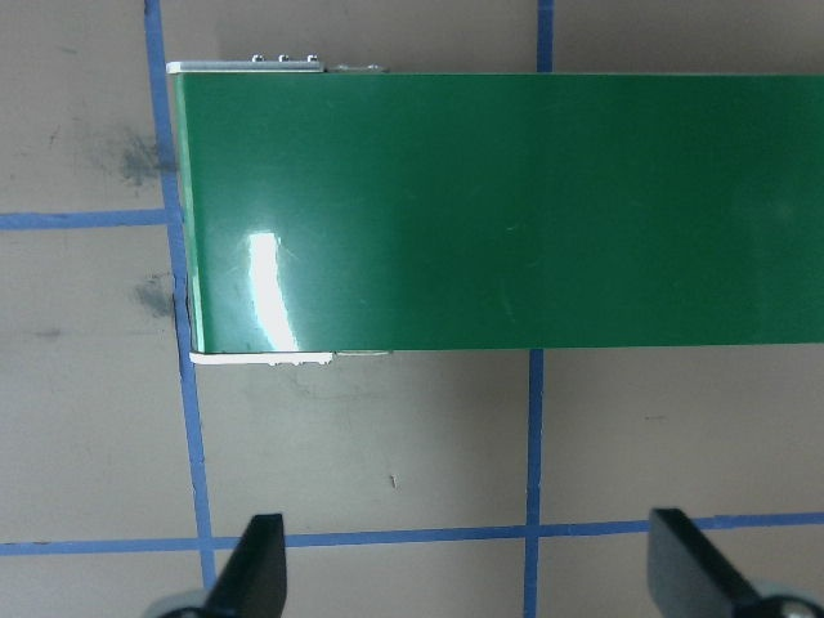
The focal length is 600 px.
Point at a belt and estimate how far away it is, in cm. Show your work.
Location: (514, 206)
Edges: (497, 75), (497, 348)
Span in pixels = 348 − 75 = 273 px
Real span ≈ 15.0 cm
Depth = focal length × real span ÷ span in pixels = 600 × 15.0 ÷ 273 = 33.0 cm
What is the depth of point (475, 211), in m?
0.331
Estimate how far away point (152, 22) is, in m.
0.366
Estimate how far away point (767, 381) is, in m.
0.430
